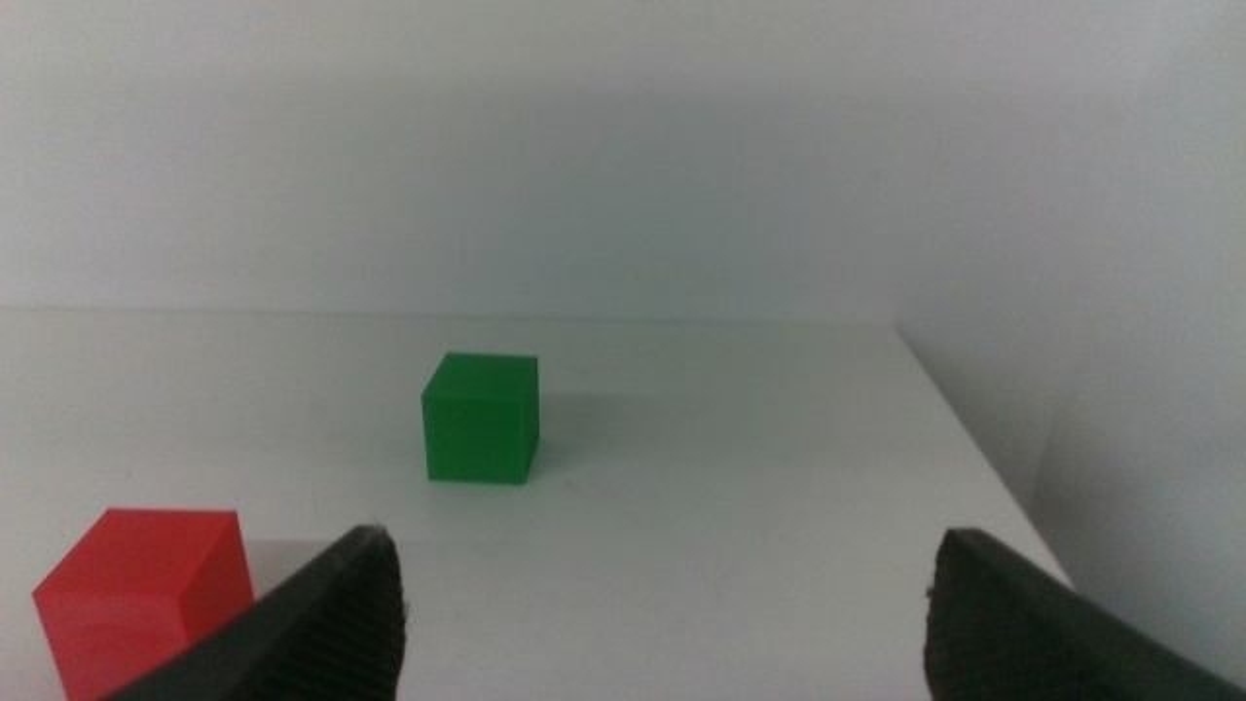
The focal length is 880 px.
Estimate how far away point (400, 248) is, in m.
0.650
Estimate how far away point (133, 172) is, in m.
0.621
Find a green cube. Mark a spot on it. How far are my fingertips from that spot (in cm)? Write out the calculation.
Where the fingertips would meet: at (672, 582), depth ≈ 11.9 cm
Green cube: at (479, 417), depth ≈ 45.6 cm
Forward = object depth − fingertip depth = 45.6 − 11.9 = 33.7 cm
Right of the fingertips ≈ -8.1 cm
Down from the fingertips ≈ 0.4 cm
Distance = √(forward² + right² + down²) = √(33.7² + (-8.1)² + 0.4²) = 34.7 cm
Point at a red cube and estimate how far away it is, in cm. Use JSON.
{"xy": [143, 596], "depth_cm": 31.5}
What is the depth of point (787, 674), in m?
0.356
